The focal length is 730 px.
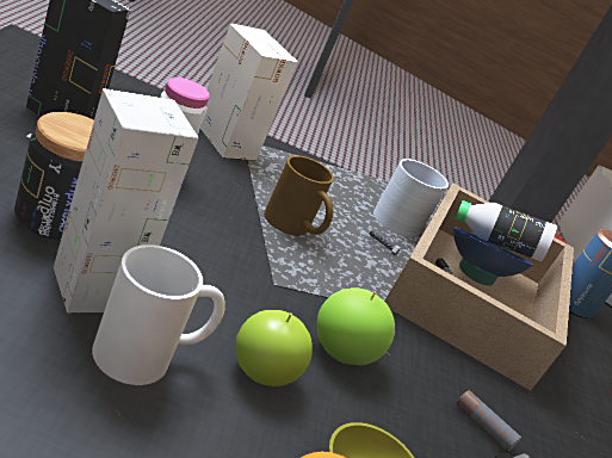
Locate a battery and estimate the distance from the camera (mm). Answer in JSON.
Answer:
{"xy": [488, 420], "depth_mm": 777}

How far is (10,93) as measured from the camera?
0.978m

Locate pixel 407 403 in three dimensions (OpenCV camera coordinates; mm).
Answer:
(106, 183, 772)

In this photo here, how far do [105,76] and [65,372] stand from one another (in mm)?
449

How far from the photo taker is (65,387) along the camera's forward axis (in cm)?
60.1

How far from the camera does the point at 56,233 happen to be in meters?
0.748

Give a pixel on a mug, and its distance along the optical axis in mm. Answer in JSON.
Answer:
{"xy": [301, 197], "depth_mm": 933}

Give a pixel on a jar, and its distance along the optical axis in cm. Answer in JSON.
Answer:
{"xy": [51, 172], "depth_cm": 71.0}

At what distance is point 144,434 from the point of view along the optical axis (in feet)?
1.953

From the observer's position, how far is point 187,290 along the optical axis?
2.121 ft

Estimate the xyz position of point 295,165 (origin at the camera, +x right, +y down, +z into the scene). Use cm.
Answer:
(-1.5, -8.5, 97.3)

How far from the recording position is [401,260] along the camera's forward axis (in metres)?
1.027

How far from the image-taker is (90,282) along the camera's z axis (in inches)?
26.11

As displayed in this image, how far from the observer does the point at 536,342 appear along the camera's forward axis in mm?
860
